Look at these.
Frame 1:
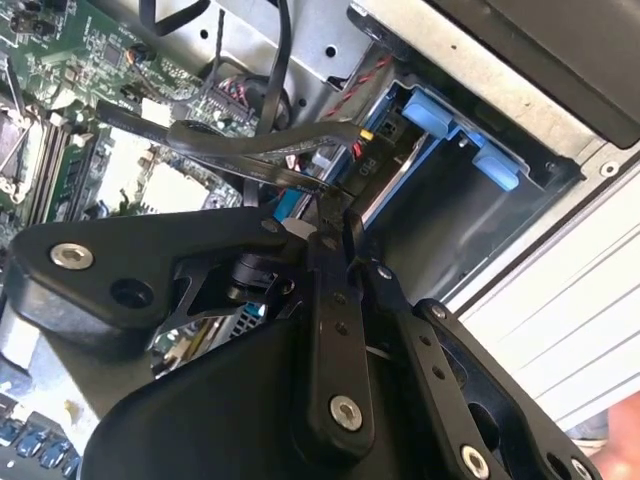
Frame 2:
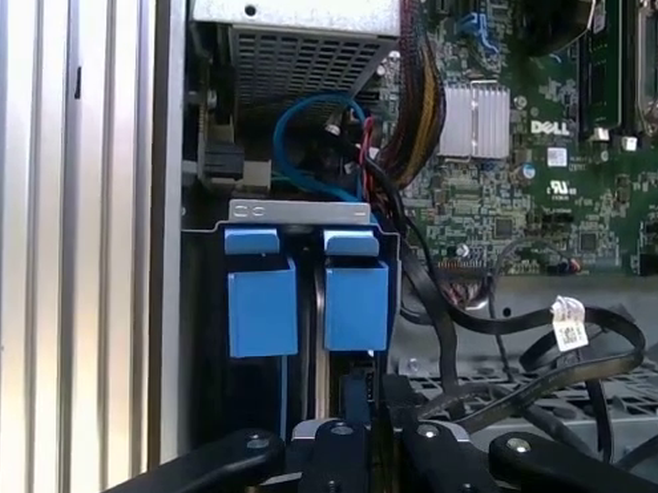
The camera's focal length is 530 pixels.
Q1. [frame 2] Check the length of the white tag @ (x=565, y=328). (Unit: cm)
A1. 2.0cm.

